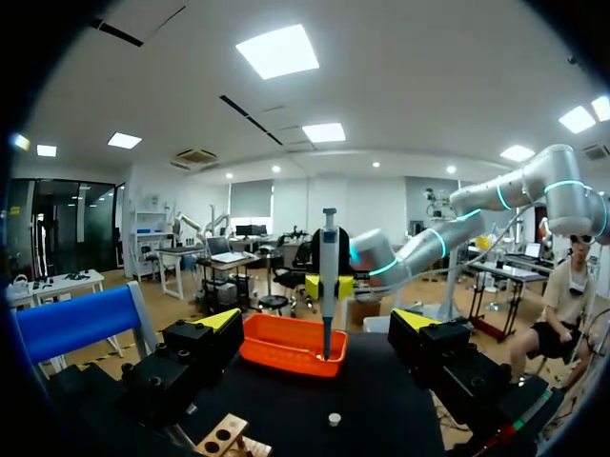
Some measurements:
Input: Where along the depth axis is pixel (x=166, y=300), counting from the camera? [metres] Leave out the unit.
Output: 2.371
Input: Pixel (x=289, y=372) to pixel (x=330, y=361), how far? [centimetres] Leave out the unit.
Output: 12.2
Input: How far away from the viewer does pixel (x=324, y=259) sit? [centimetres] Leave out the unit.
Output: 26.0
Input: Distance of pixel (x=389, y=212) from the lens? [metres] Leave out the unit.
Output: 5.044
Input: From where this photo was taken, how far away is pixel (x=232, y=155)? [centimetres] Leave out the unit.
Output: 378.0
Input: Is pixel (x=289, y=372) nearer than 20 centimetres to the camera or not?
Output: No.
